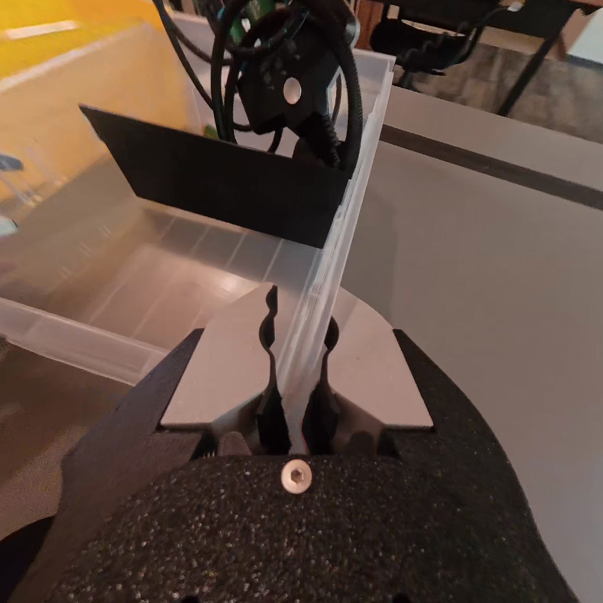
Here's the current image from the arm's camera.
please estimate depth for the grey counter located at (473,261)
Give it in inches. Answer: 9.5 in
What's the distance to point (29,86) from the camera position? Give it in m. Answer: 0.151 m
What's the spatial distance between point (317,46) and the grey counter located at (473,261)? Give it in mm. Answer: 212 mm
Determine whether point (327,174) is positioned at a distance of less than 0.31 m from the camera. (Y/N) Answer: Y
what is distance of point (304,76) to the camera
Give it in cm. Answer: 16.6 cm
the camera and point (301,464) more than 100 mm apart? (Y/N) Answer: N
